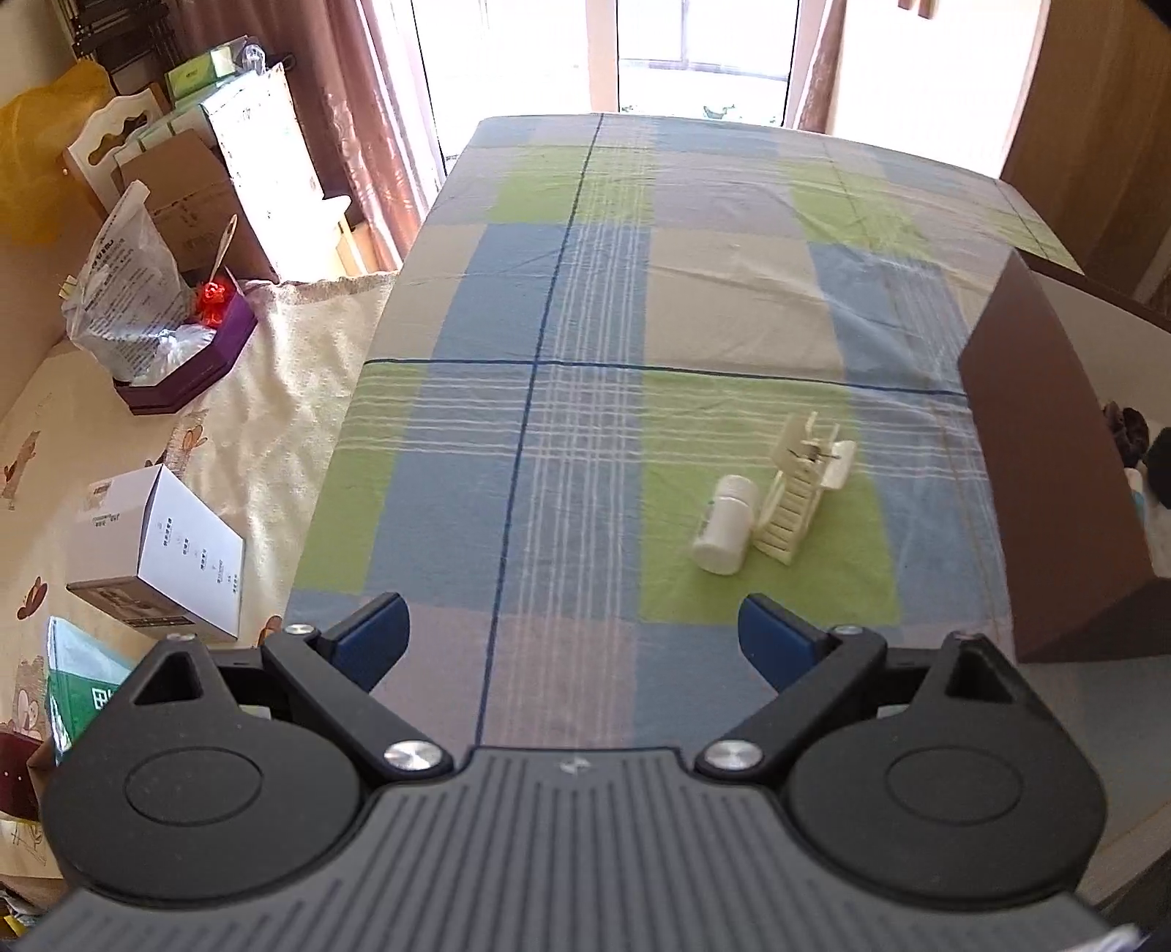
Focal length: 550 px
**Which is nearer to the camera, would you say: the small white bottle or the plastic bag?**
small white bottle

**I'm wondering how far the white carton at (158, 561) is from the small white bottle at (723, 532). Give it in millimetres.**
505

**wondering how long the small white bottle is
Give it in millimetres.**
52

**If you measured straight from the plastic bag at (147, 323) to the checked cloth at (623, 308) with a ruler, what would you get in millimetres?**
883

